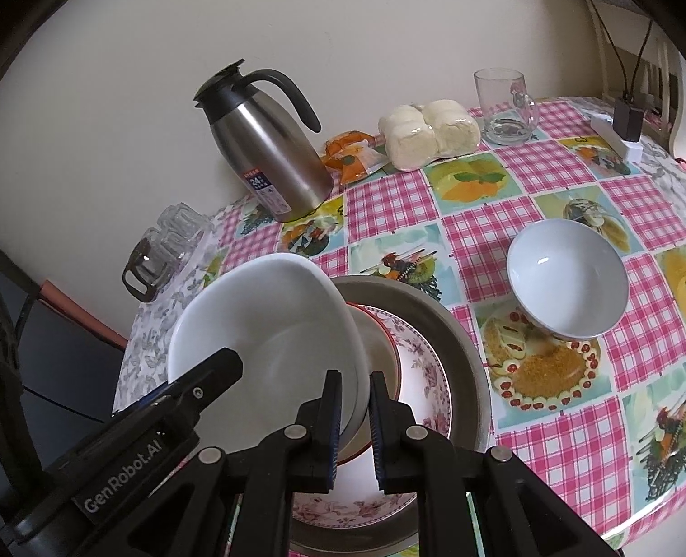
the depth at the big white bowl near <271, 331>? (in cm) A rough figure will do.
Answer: Estimated at 17 centimetres.
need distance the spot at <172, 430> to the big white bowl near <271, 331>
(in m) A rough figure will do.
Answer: About 0.10 metres, straight-line.
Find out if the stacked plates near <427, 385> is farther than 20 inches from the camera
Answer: No
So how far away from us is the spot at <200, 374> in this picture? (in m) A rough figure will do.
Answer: Around 0.11 metres.
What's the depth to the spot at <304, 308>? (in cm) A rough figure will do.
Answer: Its depth is about 16 centimetres.
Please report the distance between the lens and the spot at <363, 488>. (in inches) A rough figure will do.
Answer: That's 6 inches.
